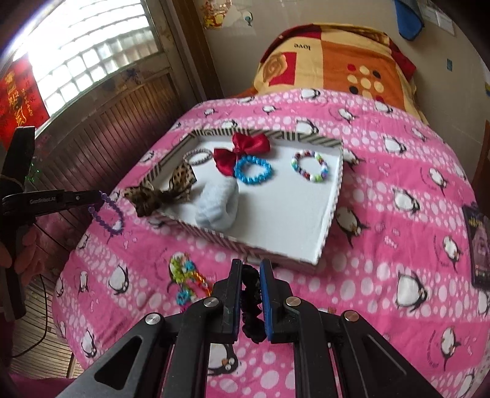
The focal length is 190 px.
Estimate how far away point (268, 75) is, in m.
0.47
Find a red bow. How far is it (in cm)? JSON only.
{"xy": [241, 149], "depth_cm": 32.8}
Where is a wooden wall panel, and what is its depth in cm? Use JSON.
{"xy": [101, 122], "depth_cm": 39.5}
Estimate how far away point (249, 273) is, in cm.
11.8
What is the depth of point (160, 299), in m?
0.21
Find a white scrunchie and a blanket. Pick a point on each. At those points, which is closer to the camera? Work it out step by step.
White scrunchie: at (218, 205), depth ≈ 22.3 cm
Blanket: at (397, 171), depth ≈ 24.7 cm
Depths: 22.3 < 24.7
Closer: white scrunchie
